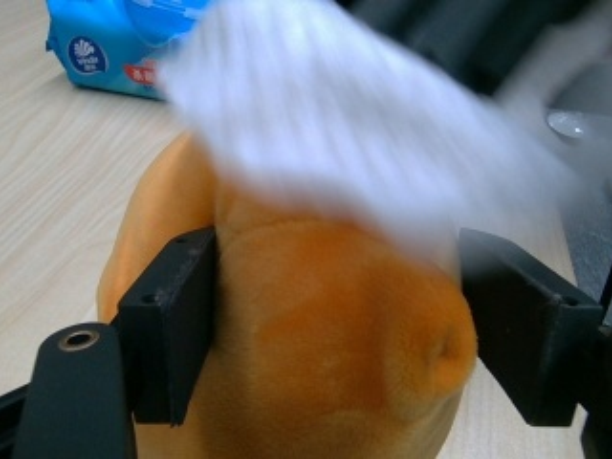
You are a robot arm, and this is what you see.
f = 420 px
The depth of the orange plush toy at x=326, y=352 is 3.0 in.
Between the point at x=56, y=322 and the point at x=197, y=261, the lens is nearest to the point at x=197, y=261.
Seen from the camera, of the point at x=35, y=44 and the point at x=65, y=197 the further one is the point at x=35, y=44.
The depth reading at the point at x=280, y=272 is 3.2 in.
